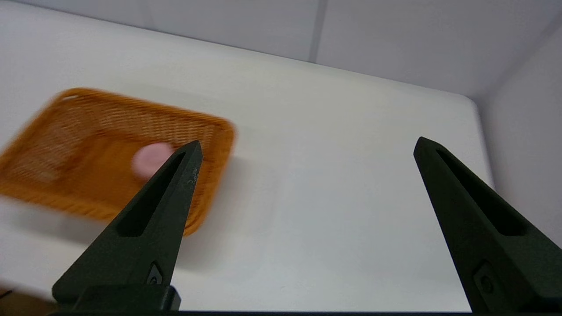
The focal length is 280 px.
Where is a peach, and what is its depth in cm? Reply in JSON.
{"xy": [149, 159], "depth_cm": 41.2}
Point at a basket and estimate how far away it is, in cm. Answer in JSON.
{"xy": [66, 131], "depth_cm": 43.3}
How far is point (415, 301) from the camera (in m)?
0.368
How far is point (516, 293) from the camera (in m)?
0.068
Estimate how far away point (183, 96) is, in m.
0.546
